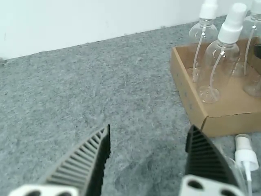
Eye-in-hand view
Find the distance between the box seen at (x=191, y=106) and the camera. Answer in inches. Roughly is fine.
About 10 inches.
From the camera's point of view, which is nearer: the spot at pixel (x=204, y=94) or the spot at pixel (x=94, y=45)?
The spot at pixel (x=204, y=94).
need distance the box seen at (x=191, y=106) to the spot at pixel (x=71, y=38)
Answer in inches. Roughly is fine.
About 13 inches.
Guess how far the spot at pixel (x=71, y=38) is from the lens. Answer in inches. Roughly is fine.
About 17 inches.
